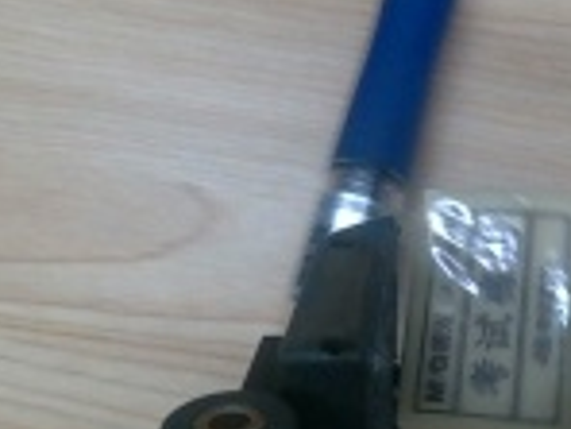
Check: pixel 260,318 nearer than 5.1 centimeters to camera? No
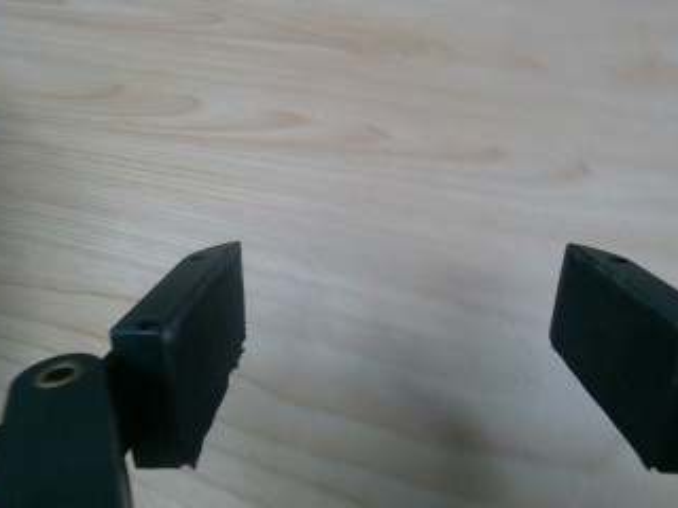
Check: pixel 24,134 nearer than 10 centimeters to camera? No
